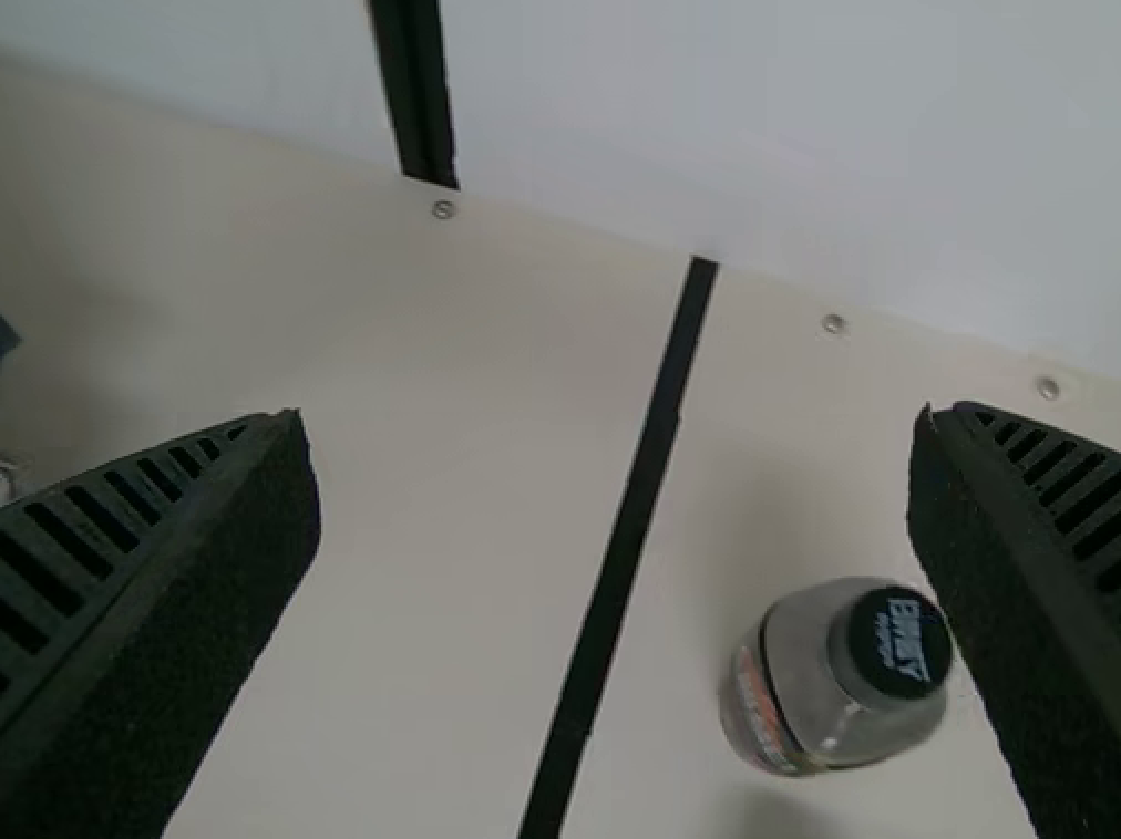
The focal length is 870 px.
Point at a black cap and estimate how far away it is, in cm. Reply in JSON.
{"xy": [898, 636], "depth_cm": 29.1}
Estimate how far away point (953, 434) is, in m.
0.10
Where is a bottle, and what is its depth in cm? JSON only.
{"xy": [834, 685], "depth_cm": 30.1}
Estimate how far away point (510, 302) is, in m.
0.52
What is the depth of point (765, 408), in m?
0.51
